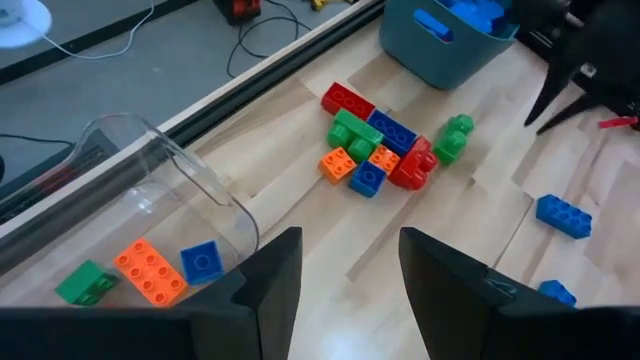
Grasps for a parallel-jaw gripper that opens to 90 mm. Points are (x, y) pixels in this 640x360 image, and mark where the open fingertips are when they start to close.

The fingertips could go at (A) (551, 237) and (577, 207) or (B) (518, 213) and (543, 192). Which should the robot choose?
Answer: A

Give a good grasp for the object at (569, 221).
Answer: [[560, 244], [566, 197]]

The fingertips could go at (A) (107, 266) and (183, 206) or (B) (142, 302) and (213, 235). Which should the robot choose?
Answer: B

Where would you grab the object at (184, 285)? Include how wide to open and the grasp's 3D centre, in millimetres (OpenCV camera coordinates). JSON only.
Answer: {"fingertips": [[165, 316], [178, 242]], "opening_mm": 68, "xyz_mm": [-143, 90, 306]}

